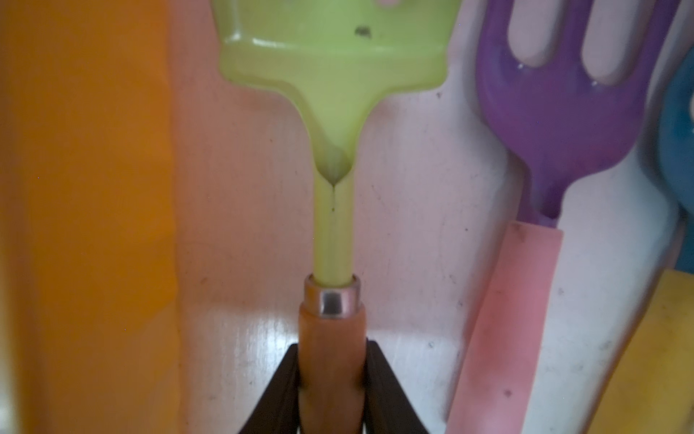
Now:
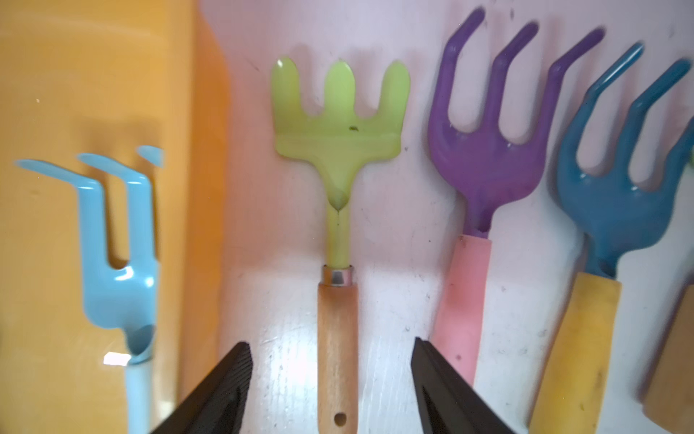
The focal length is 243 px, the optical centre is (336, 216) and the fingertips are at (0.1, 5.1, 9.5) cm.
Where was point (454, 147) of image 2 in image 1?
[513, 86]
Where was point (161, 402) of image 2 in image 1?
out of view
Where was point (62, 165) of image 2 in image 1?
out of view
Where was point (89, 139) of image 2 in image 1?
out of view
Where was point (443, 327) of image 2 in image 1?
[485, 350]
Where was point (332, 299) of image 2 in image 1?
[322, 341]
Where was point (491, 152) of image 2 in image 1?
[567, 96]
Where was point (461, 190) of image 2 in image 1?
[521, 154]
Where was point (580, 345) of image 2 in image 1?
[670, 370]
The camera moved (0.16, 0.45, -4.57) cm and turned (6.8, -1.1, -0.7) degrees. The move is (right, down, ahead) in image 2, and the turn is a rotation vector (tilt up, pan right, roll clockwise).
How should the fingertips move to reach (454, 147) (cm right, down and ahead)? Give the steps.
Same point in image 1: (513, 86)
Lens distortion: small
Without the rotation = (513, 86) rotated by (-6.8, 1.1, 0.7) degrees = (512, 122)
Parallax in x = 512 - 454 = 58 px
Pixels from centre = 512 - 336 = 176 px
Depth = (focal length * move right - pixels from centre * move ahead) / parallax = (243 * 0.16 - 176 * (-4.57)) / 58 = (38.88 - (-804.32)) / 58 = 843.2 / 58 = 14.5 cm
Right of the camera: about 7.0 cm
Down from the camera: about -3.9 cm
From the fingertips = (right, down, depth) - fingertips = (7.0, -3.9, 14.5) - (0.1, 5.1, 9.5) = (6.9, -9.0, 5.0) cm
Between the fingers? no
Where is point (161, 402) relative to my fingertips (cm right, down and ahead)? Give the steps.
Same point in image 1: out of view, so can't triangulate
Depth: about 8.0 cm
Right of the camera: about -5.7 cm
Down from the camera: about 5.7 cm
From the fingertips = (right, down, depth) - fingertips = (-5.7, 5.7, 8.0) - (0.1, 5.1, 9.5) = (-5.8, 0.6, -1.5) cm
Between the fingers? no
